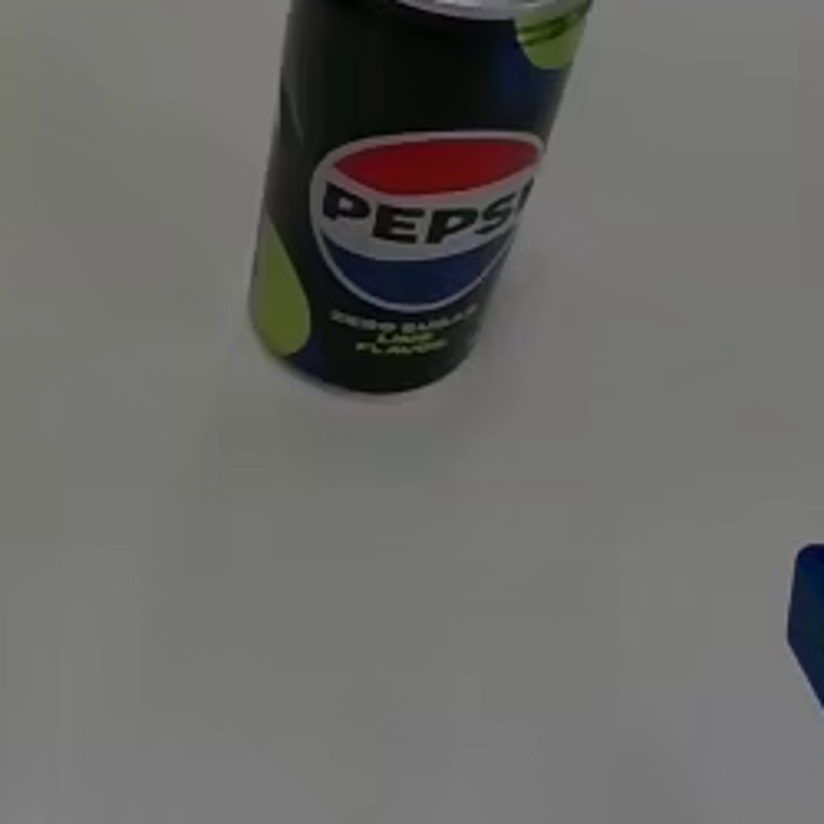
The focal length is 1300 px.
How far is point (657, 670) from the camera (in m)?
0.241
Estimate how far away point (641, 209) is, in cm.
32.9
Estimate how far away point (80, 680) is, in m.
0.227
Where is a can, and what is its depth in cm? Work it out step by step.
Position in the image: (423, 120)
Edge pixels: (282, 79), (541, 158)
Size in the image = √((541 - 282)² + (158 - 79)²) = 271 px
Real size ≈ 4.9 cm
Depth = focal length × real size / size in the image = 1300 × 4.9 / 271 = 23.5 cm
